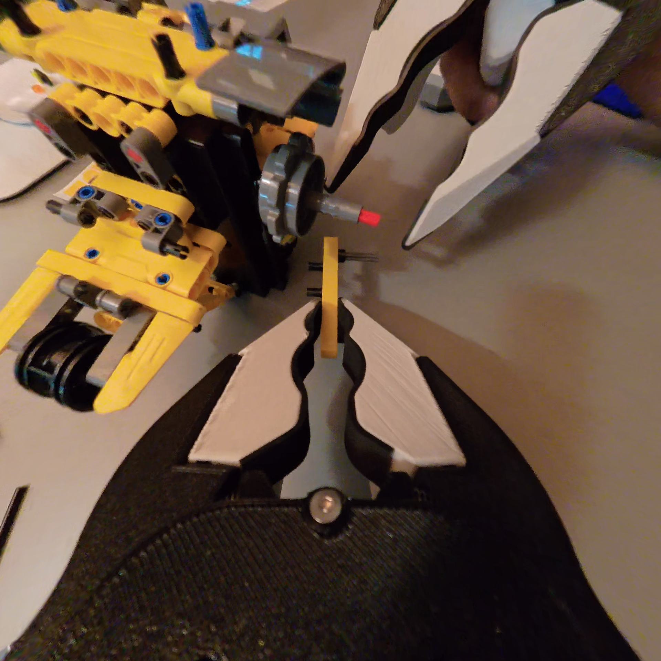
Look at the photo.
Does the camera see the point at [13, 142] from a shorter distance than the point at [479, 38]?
no
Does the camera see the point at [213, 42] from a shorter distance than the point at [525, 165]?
yes
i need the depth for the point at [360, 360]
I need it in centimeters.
about 9.6 cm
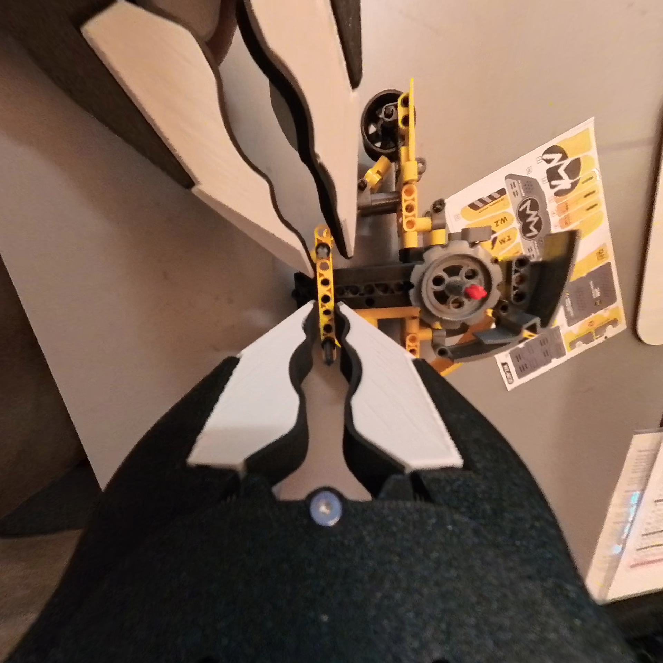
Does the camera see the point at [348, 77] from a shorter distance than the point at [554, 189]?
yes
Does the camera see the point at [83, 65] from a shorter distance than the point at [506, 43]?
yes
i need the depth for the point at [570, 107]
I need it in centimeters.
about 20.8 cm
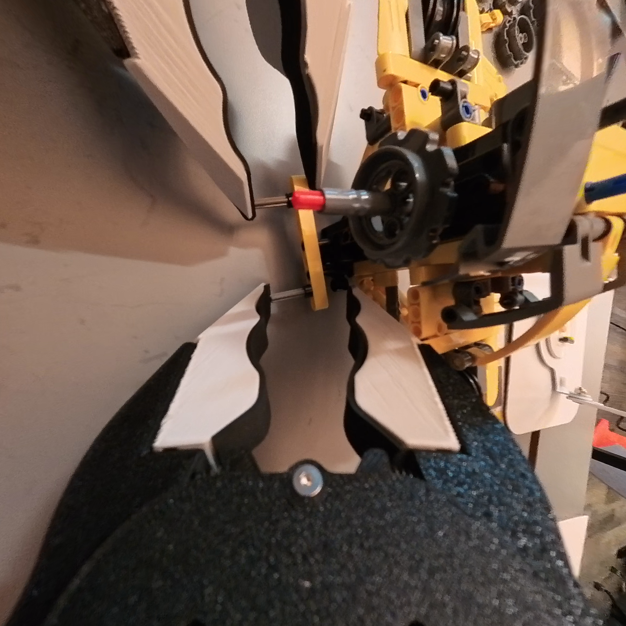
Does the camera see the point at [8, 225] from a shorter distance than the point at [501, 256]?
no
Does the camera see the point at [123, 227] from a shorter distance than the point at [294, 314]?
yes
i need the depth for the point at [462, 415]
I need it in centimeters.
about 6.9 cm
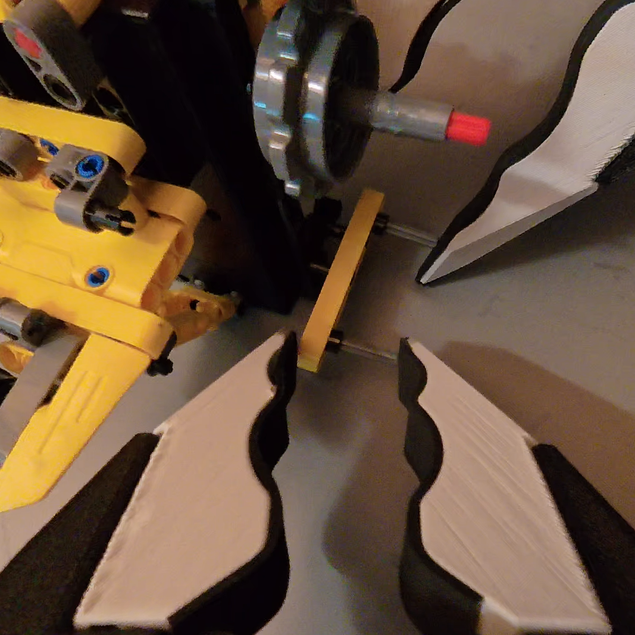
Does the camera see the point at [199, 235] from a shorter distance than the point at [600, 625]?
no
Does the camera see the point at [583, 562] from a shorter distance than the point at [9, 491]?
yes
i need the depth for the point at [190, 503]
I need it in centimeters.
about 7.7 cm
